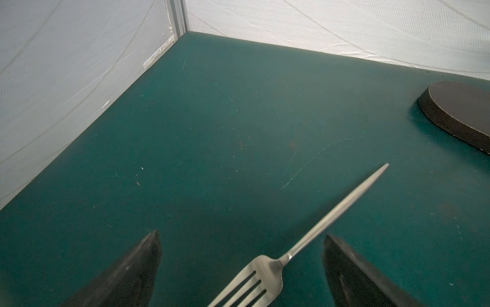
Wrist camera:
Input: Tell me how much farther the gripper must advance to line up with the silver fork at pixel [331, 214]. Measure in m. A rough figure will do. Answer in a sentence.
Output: In the gripper's forward direction, the gap from the tips to the silver fork at pixel [331, 214] measures 0.06 meters.
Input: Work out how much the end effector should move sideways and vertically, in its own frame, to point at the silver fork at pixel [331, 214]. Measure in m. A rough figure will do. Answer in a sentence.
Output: To line the gripper up with the silver fork at pixel [331, 214] in its own frame, it should move 0.08 meters to the right and 0.04 meters down.
